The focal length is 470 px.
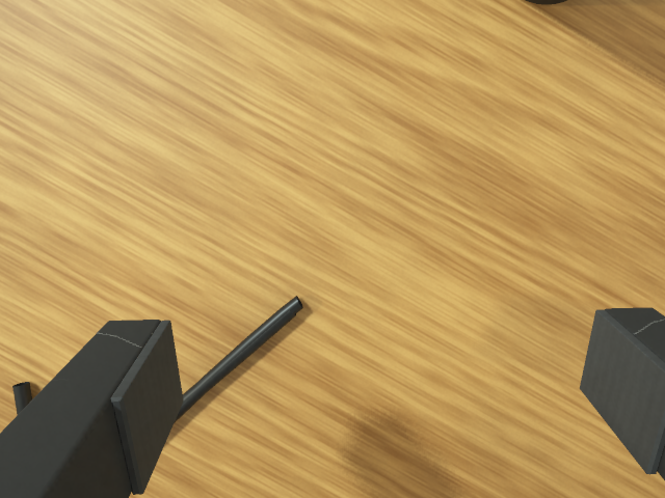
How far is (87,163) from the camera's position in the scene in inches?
5.56

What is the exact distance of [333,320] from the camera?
0.460 ft

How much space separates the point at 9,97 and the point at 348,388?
5.17 inches

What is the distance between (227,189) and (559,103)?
0.331ft

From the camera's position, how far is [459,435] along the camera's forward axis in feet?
0.460

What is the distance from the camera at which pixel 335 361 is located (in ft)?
0.462

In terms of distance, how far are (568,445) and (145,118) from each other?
0.159 m

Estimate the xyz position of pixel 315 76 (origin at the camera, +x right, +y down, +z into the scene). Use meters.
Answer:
(-0.005, -0.051, 0.138)

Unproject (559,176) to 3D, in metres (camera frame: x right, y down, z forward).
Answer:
(0.067, -0.021, 0.136)

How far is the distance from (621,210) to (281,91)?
4.19 inches

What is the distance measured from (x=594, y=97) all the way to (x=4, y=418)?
20.0 cm

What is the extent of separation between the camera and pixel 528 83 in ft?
0.445

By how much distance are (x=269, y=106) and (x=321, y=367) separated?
7.9 centimetres

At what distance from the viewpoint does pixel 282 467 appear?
14.2 centimetres

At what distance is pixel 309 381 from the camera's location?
5.56 inches

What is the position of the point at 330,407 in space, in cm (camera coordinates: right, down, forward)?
(0.0, 4.8, 14.1)

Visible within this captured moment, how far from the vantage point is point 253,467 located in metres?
0.143

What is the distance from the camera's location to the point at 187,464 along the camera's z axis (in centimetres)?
14.3

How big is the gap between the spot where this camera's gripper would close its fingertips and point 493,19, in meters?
0.106
